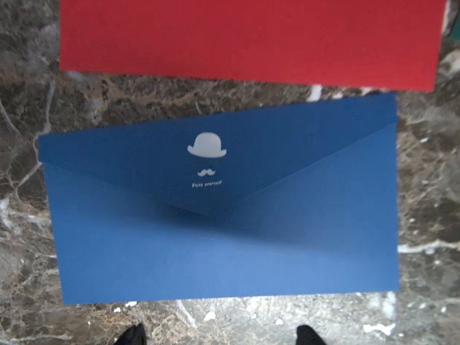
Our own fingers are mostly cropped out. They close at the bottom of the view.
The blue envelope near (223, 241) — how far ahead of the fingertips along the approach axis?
7 centimeters

